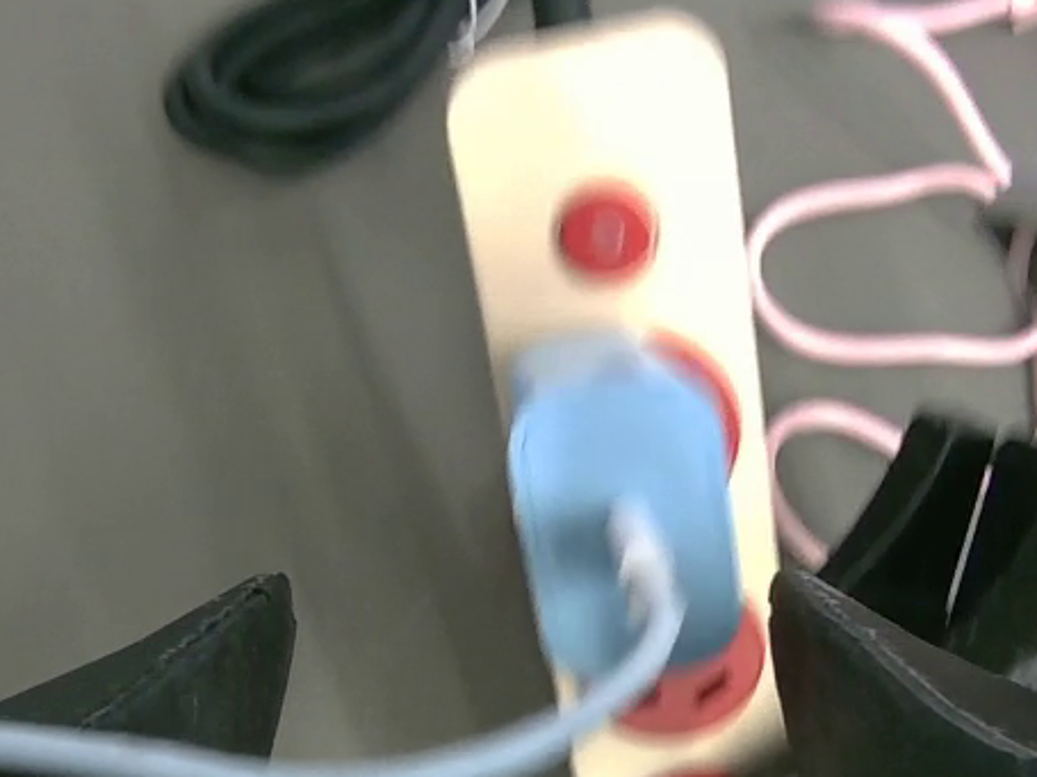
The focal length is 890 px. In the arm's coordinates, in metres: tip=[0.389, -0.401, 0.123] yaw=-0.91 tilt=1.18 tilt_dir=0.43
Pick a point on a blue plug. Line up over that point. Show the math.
Blue plug: at (614, 427)
Spot straight below the gripper: (527, 594)
Offset right in the image: about -0.009 m, ignoring height (the point only appears right of the landing spot because of the viewpoint)
Offset up in the image: about 0.016 m
Image right, in the arm's axes = (cos(yaw), sin(yaw)) = (cos(-0.91), sin(-0.91)) = (0.614, -0.790)
Image up, in the arm's axes = (-sin(yaw), cos(yaw)) = (0.790, 0.614)
Move = offset right * image right + offset up * image up = -0.009 * (0.614, -0.790) + 0.016 * (0.790, 0.614) = (0.007, 0.017) m
Goal = tip + move = (0.389, -0.401) + (0.007, 0.017) = (0.396, -0.384) m
Length of the move = sqrt(0.007^2 + 0.017^2) = 0.018 m
Already lined up (within 0.02 m)? 0.018 < 0.02, so yes
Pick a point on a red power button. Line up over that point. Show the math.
Red power button: at (609, 222)
Spot straight below the gripper: (527, 594)
Offset right in the image: about 0.002 m
Offset up in the image: about 0.057 m
Image right, in the arm's axes = (cos(yaw), sin(yaw)) = (cos(-0.91), sin(-0.91)) = (0.614, -0.790)
Image up, in the arm's axes = (-sin(yaw), cos(yaw)) = (0.790, 0.614)
Move = offset right * image right + offset up * image up = 0.002 * (0.614, -0.790) + 0.057 * (0.790, 0.614) = (0.046, 0.033) m
Goal = tip + move = (0.389, -0.401) + (0.046, 0.033) = (0.435, -0.368) m
Length of the move = sqrt(0.046^2 + 0.033^2) = 0.057 m
Already lined up (within 0.02 m)? 0.057 >= 0.02, so no
